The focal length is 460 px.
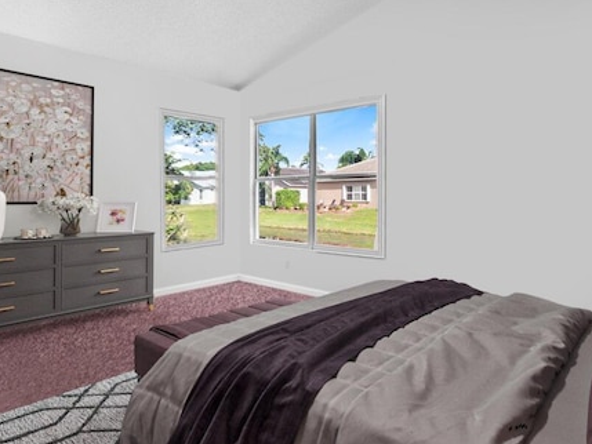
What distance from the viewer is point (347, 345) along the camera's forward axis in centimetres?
167

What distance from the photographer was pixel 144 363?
2.03 meters

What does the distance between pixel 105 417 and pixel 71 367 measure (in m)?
0.81

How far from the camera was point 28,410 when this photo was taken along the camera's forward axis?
2.22m

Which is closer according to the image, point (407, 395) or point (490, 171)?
point (407, 395)

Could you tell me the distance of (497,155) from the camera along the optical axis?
396cm

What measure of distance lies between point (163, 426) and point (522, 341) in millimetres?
1296

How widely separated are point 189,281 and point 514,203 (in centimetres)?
337

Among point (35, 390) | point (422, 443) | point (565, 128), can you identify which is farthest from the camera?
point (565, 128)

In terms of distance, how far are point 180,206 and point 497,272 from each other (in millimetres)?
3264

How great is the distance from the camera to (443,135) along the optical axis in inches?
166

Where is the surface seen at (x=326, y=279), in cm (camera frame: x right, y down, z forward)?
(32, 61, 503)

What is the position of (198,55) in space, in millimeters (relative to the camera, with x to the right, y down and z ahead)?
(-1041, -1765, 4707)

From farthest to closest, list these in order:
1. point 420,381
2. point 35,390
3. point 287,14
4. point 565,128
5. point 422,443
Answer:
point 287,14, point 565,128, point 35,390, point 420,381, point 422,443

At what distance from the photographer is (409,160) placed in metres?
4.41

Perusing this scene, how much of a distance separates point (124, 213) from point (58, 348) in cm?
155

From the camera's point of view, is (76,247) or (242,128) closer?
(76,247)

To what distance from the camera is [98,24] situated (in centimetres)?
376

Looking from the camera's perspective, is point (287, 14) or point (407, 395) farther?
point (287, 14)

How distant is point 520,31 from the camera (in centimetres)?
381

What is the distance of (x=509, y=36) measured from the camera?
386 cm

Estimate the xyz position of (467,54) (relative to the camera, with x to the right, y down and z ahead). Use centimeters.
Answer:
(148, -147, 406)

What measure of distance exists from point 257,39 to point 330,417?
4.27 meters
